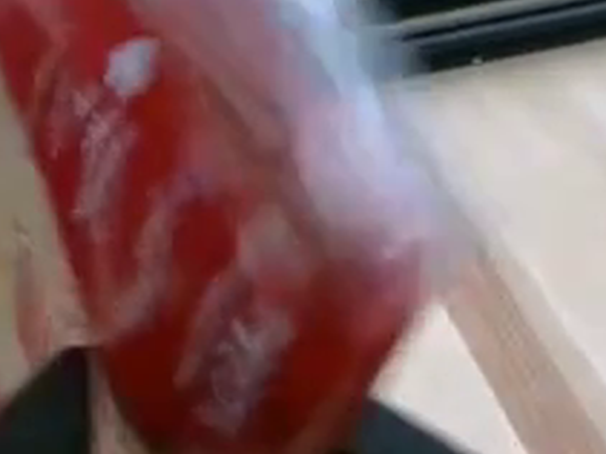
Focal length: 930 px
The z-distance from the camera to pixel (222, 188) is three inches.
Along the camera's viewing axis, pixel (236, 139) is three inches out.
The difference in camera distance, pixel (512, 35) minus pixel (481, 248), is four inches.
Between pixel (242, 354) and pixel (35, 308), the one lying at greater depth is pixel (35, 308).
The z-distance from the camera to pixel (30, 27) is three inches.
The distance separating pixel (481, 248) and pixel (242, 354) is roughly sixteen inches.
